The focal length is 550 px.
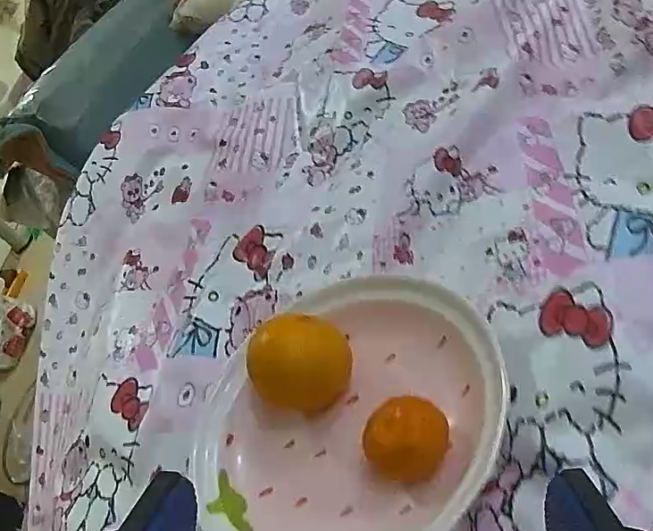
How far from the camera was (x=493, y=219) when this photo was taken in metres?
0.35

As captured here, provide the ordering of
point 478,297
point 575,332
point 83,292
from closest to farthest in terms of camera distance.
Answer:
point 575,332 < point 478,297 < point 83,292

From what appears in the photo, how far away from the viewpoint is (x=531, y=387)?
0.26 m

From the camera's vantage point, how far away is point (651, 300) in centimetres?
24.6

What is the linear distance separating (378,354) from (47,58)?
90.1 centimetres

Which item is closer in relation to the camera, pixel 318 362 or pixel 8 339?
pixel 318 362

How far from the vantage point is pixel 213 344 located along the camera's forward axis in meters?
0.40

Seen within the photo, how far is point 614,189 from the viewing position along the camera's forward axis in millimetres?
308

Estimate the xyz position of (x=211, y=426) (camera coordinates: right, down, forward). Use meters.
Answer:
(-0.075, 0.102, 0.338)

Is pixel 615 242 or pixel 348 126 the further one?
pixel 348 126

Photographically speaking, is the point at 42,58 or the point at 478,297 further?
the point at 42,58

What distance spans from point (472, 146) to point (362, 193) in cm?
9.0

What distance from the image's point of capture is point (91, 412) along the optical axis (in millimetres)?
411

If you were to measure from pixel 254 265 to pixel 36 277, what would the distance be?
2.17 metres

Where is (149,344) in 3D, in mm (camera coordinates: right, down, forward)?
(-146, 62, 436)

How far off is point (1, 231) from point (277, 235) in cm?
258.7

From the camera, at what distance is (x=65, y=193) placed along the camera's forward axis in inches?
24.20

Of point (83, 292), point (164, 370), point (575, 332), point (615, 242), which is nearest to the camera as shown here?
point (575, 332)

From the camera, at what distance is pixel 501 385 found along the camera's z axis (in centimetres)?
25.4

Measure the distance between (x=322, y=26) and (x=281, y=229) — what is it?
0.30 meters

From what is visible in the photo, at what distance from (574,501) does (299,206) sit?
1.294 feet

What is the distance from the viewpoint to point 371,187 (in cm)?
41.7

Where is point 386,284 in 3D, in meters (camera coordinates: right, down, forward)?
(0.037, 0.012, 0.346)
